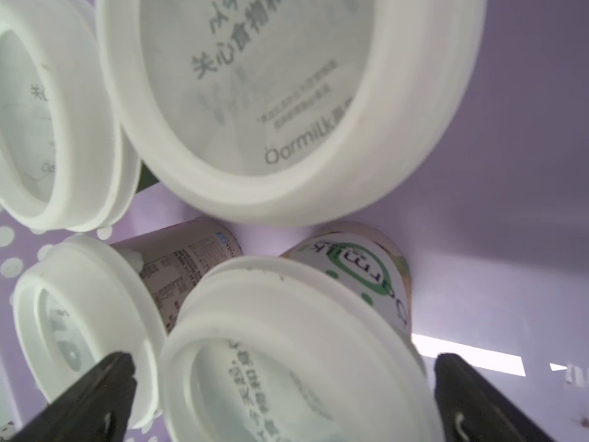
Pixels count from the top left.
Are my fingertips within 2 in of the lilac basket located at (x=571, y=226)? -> No
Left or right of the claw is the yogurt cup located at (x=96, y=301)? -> Left
